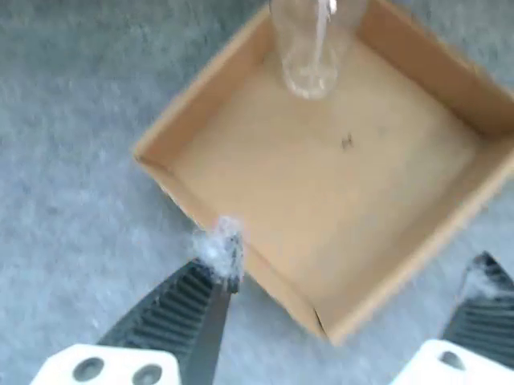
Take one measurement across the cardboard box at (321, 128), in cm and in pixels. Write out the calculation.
Real size: about 14.6 cm
Edges: (231, 41), (441, 244)
Apparent size = sqrt((441 - 231)^2 + (244 - 41)^2) = 292 px
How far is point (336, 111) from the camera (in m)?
0.22
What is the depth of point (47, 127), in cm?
24.5
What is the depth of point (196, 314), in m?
0.10
